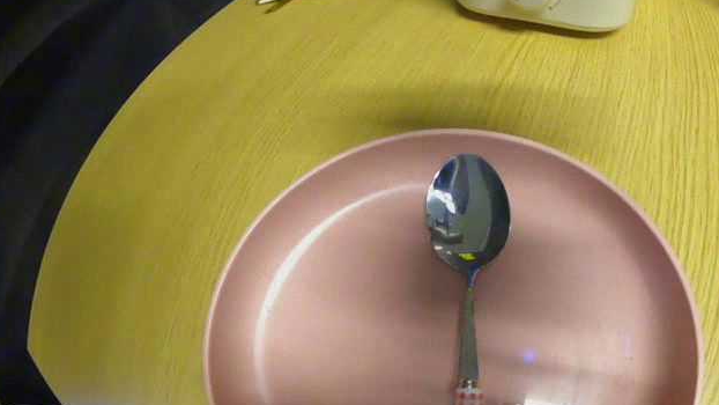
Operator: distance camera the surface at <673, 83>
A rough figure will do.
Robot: 17 cm
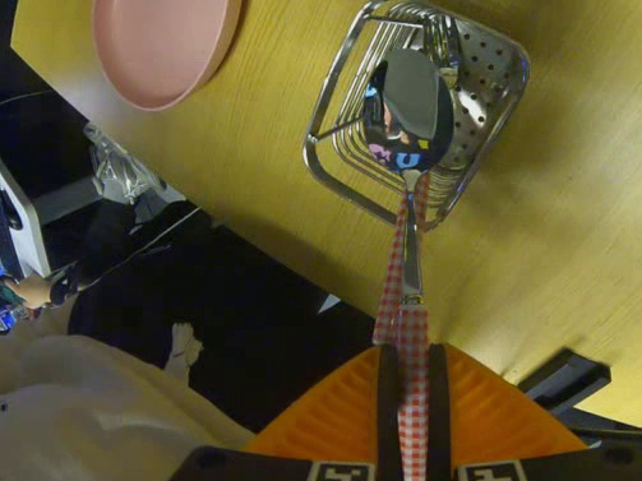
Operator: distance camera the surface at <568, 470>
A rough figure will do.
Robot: 6 cm
